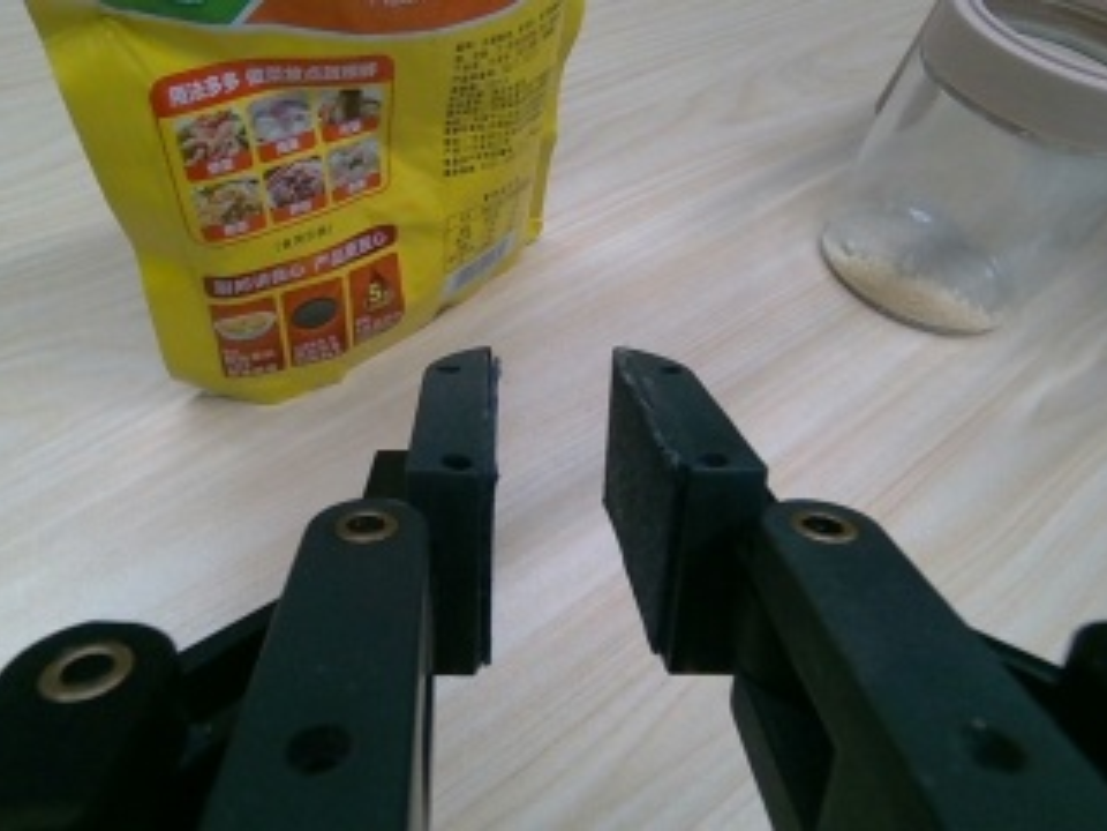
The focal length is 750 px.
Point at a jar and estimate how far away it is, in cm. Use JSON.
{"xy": [1022, 157], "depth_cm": 21.8}
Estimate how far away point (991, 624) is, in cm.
19.8
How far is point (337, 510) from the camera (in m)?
0.077
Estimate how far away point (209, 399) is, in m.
0.214
